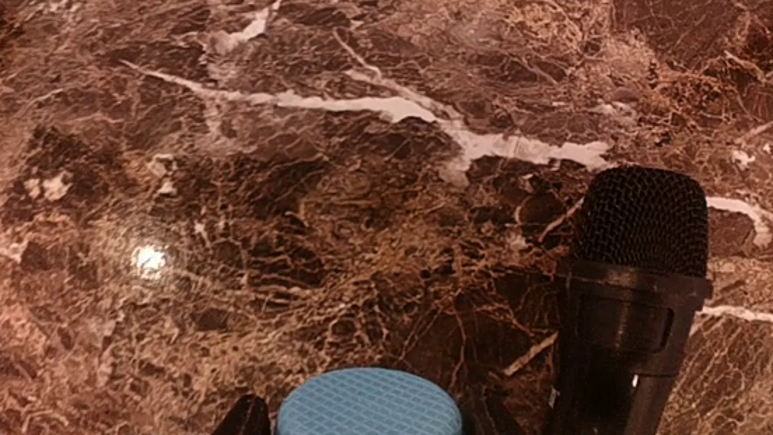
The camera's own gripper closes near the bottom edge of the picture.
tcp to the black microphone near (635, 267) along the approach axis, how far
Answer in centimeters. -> around 2.8 cm
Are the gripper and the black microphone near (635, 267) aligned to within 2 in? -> no
